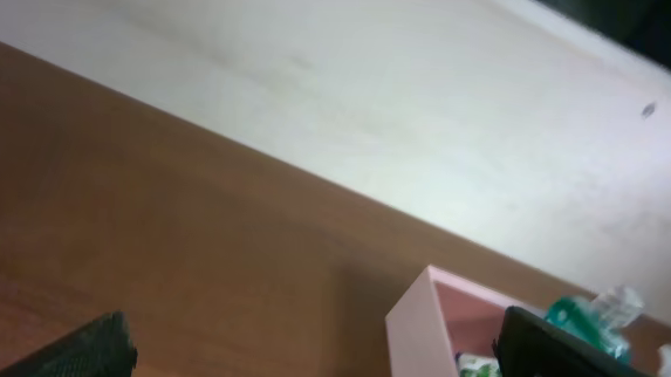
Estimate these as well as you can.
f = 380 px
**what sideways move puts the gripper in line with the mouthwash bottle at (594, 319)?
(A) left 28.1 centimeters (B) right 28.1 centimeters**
(B) right 28.1 centimeters

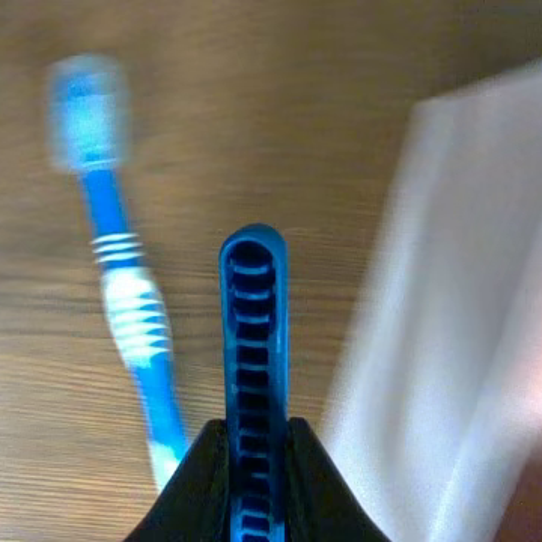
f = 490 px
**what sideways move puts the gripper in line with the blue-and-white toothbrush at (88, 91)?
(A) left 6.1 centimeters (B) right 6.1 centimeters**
(A) left 6.1 centimeters

